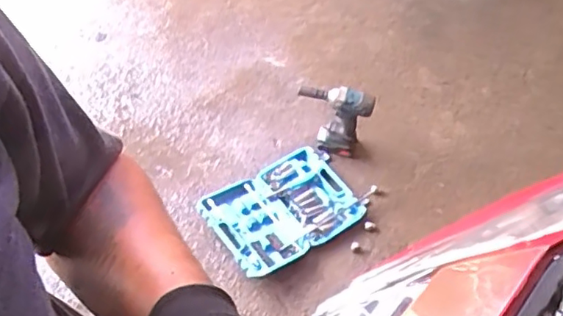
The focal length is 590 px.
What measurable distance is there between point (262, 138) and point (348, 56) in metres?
0.480

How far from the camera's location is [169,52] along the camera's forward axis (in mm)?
1972

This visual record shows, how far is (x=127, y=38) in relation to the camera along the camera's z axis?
188.6 cm

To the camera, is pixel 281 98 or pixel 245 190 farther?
pixel 281 98

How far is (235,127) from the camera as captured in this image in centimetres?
180.0

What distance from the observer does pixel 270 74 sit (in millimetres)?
1930

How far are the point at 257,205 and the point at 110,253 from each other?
4.087 feet

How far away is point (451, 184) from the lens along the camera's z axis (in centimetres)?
171.3

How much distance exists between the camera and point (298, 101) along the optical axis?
188.3 centimetres

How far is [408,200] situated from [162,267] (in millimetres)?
1428

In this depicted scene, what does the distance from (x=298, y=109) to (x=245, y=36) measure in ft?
1.219

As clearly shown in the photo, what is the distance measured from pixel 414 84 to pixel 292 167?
56.0cm

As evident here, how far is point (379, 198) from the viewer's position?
1682 millimetres

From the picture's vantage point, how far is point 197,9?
208.1cm

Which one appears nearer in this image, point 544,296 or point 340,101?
point 544,296

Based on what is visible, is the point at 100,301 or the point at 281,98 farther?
the point at 281,98

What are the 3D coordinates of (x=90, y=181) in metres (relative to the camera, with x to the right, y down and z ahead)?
(-0.123, 0.015, 0.378)

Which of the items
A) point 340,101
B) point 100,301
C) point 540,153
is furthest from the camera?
point 540,153

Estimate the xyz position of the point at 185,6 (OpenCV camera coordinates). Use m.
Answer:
(-0.340, -0.538, 2.091)

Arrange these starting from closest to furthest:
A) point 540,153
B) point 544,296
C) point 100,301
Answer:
point 100,301, point 544,296, point 540,153

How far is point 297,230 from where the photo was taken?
157.9cm

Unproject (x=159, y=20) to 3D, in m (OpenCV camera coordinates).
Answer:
(-0.422, -0.475, 2.046)

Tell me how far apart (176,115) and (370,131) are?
593 millimetres
